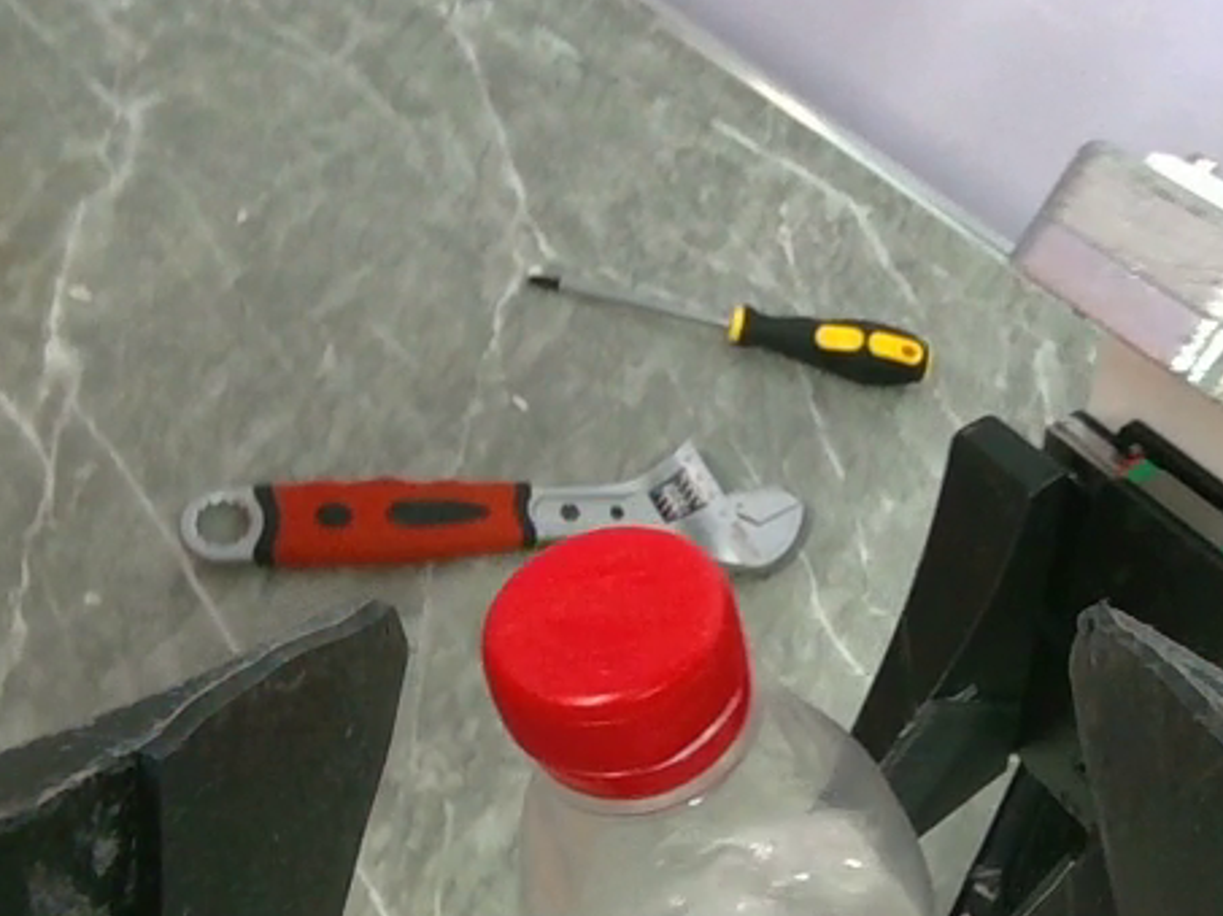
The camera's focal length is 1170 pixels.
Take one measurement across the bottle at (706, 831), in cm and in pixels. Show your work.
True size ≈ 6.2 cm
Endpoints: (518, 860), (897, 803)
Size in the image = √((897 - 518)² + (860 - 803)²) = 383 px
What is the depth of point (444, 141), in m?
0.588
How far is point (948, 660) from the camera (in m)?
0.228
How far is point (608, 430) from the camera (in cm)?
54.0
